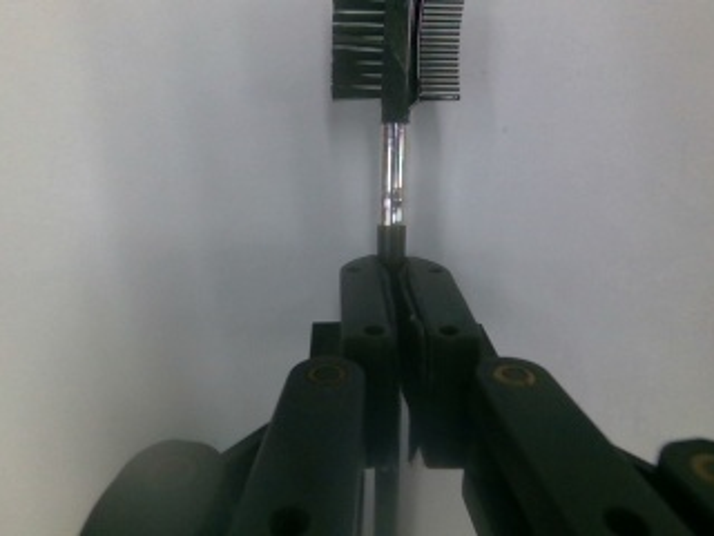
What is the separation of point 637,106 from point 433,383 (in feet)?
0.261

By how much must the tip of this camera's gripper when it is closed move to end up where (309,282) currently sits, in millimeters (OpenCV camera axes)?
(-18, -3, 4)

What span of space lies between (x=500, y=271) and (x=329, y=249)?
40 mm

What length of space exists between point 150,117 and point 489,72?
0.078 meters

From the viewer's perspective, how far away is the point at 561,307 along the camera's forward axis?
0.372 ft

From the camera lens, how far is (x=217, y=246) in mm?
116

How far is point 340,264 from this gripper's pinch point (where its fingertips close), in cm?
1.3

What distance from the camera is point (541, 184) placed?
4.32 inches

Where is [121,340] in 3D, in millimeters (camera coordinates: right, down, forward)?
(-60, 18, 122)

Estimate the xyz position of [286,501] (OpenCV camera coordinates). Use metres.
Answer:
(-0.007, 0.022, 0.046)

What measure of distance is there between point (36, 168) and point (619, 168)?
137 millimetres

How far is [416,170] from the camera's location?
0.111m

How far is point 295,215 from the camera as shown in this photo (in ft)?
0.374

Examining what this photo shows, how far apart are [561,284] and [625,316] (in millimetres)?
17

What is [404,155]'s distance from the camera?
0.096 m

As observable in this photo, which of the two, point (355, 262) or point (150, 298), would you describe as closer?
point (355, 262)

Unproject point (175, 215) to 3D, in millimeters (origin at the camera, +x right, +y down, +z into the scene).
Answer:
(-44, -13, 116)

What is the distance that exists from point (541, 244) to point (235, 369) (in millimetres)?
79

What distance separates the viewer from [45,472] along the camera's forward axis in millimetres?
129

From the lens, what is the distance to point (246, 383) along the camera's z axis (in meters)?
0.121

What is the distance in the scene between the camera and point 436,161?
0.110 m

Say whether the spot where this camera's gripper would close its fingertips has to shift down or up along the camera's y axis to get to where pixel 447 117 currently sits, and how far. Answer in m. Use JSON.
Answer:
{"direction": "up", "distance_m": 0.040}

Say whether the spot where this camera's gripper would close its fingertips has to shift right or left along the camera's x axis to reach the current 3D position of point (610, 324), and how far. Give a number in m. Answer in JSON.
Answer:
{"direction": "right", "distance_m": 0.052}

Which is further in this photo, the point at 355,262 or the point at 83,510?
the point at 83,510
